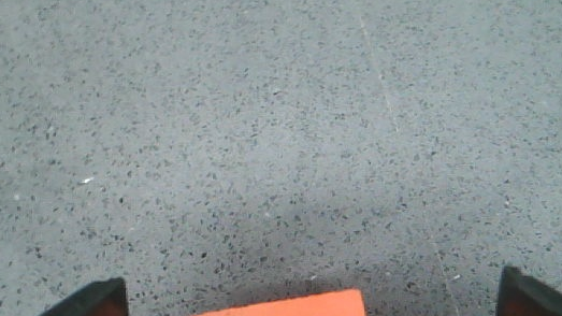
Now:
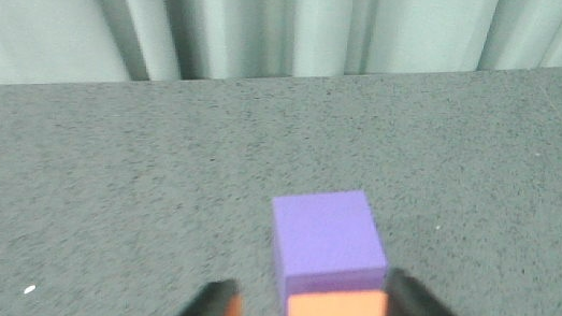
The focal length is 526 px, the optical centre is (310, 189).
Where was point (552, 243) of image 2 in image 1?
[268, 199]
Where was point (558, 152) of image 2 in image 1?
[324, 33]
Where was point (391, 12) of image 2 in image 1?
out of view
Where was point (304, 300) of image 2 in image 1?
out of view
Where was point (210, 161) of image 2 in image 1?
out of view
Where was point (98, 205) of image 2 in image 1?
out of view
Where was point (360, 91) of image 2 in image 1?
out of view
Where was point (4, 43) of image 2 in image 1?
out of view
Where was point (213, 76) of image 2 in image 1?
out of view
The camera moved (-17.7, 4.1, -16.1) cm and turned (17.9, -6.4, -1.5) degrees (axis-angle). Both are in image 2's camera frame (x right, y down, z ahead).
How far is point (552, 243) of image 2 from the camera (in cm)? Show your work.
Same point in image 1: (268, 199)
Lens distortion: small
Corrected for the turn = (268, 199) rotated by (-17.9, 6.4, 1.5) degrees = (324, 369)
Parallax in x = 324 - 552 = -228 px
Pixels from centre = 324 - 310 = 14 px
Depth = (focal length * move right - pixels from centre * move ahead) / parallax = (526 * (-17.7) - 14 * (-16.1)) / (-228) = (-9310.2 - (-225.4)) / (-228) = -9084.8 / (-228) = 39.8 cm
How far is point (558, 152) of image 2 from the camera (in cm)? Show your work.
Same point in image 1: (324, 33)
Lens distortion: small
Corrected for the turn = (324, 33) rotated by (-17.9, 6.4, 1.5) degrees = (384, 202)
Parallax in x = 384 - 558 = -174 px
Pixels from centre = 384 - 310 = 74 px
Depth = (focal length * move right - pixels from centre * move ahead) / parallax = (526 * (-17.7) - 74 * (-16.1)) / (-174) = (-9310.2 - (-1191.4)) / (-174) = -8118.8 / (-174) = 46.7 cm
